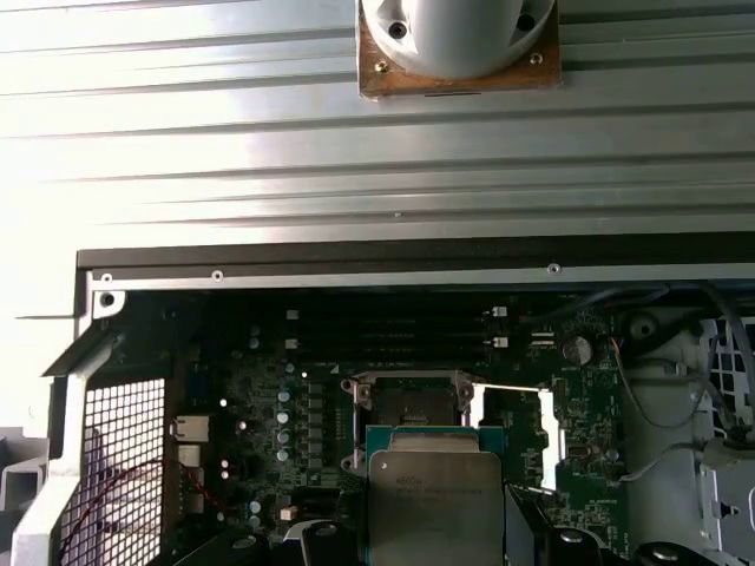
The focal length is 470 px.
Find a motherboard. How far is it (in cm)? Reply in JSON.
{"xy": [295, 372], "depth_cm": 33.8}
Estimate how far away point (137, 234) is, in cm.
37.7
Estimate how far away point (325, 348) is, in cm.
33.7
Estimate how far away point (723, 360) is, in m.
0.31
